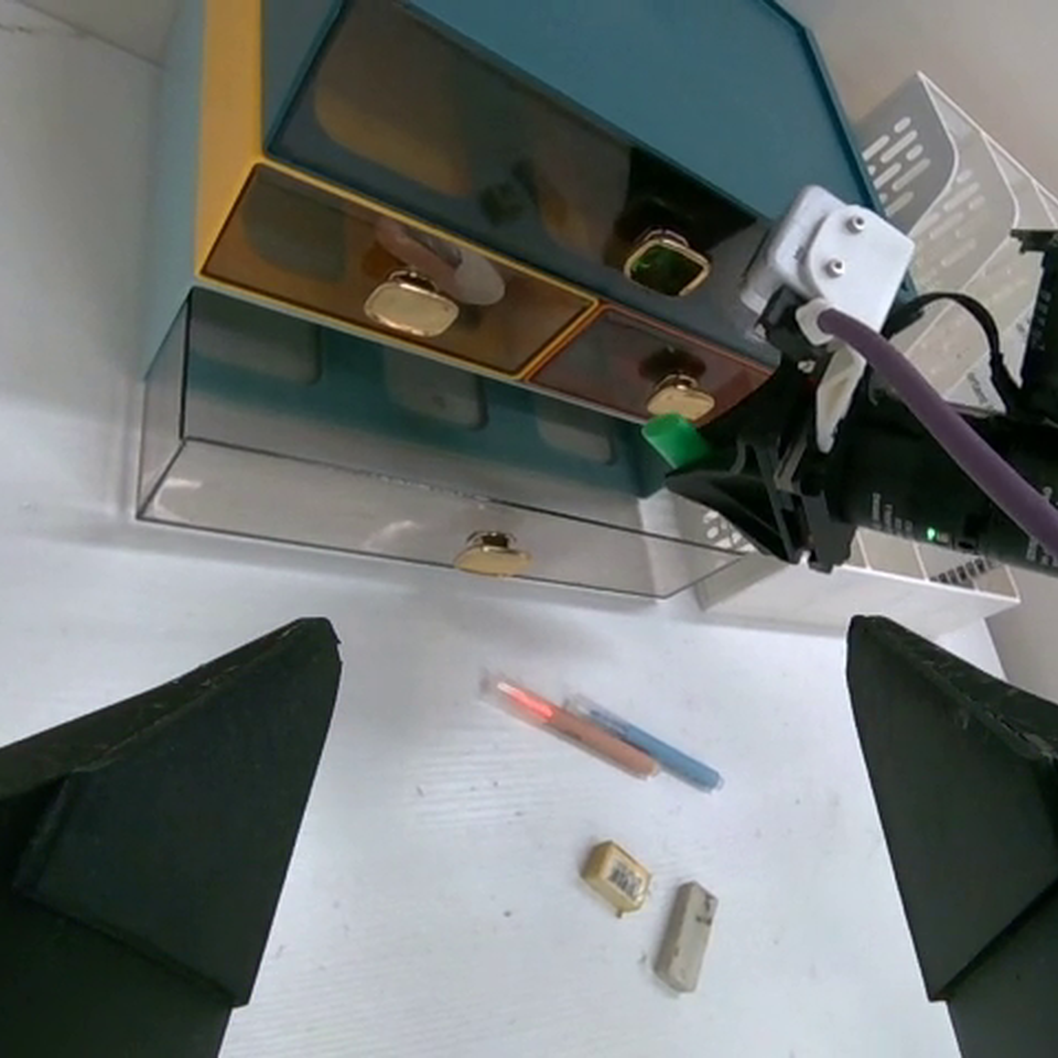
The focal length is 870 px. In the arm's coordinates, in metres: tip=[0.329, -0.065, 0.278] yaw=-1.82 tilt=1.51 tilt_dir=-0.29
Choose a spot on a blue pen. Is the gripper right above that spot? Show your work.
Blue pen: pixel (688, 770)
Spot straight below the gripper: (152, 906)
Offset right in the picture ≈ 0.277 m
Offset up in the picture ≈ 0.115 m
Picture right, in the arm's axes = (cos(yaw), sin(yaw)) = (cos(-1.82), sin(-1.82)) = (-0.247, -0.969)
Picture up, in the arm's axes = (-sin(yaw), cos(yaw)) = (0.969, -0.247)
Move = offset right · picture right + offset up · picture up = 0.277 · (-0.247, -0.969) + 0.115 · (0.969, -0.247) = (0.043, -0.297) m
New position = tip + move = (0.329, -0.065) + (0.043, -0.297) = (0.372, -0.362) m
Length of the move = √(0.043² + (-0.297)²) = 0.300 m
Lined up (within 0.02 m)? 0.300 ≥ 0.02, so no
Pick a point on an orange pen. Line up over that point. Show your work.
Orange pen: pixel (516, 699)
Spot straight below the gripper: (152, 906)
Offset right in the picture ≈ 0.152 m
Offset up in the picture ≈ 0.127 m
Picture right, in the arm's axes = (cos(yaw), sin(yaw)) = (cos(-1.82), sin(-1.82)) = (-0.247, -0.969)
Picture up, in the arm's axes = (-sin(yaw), cos(yaw)) = (0.969, -0.247)
Move = offset right · picture right + offset up · picture up = 0.152 · (-0.247, -0.969) + 0.127 · (0.969, -0.247) = (0.086, -0.179) m
New position = tip + move = (0.329, -0.065) + (0.086, -0.179) = (0.415, -0.244) m
Length of the move = √(0.086² + (-0.179)²) = 0.199 m
Lined up before moving (within 0.02 m)? 0.199 ≥ 0.02, so no
